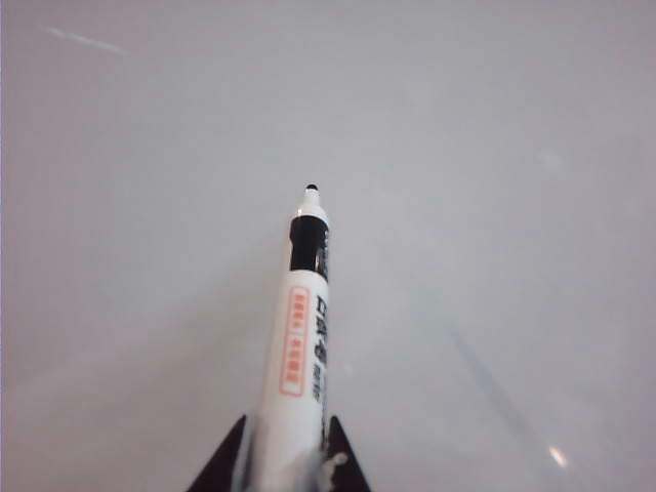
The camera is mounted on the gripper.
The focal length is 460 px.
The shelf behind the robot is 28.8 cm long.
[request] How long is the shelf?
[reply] The shelf is 28.8 cm long.
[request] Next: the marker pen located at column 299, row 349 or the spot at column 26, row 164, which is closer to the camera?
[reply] the marker pen located at column 299, row 349
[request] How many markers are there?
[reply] There is one marker.
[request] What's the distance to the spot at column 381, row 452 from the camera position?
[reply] approximately 226 mm
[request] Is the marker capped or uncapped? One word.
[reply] Uncapped
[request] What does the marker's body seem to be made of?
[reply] White plastic
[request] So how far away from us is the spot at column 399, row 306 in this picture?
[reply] approximately 223 mm
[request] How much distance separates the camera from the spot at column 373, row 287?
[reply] approximately 225 mm
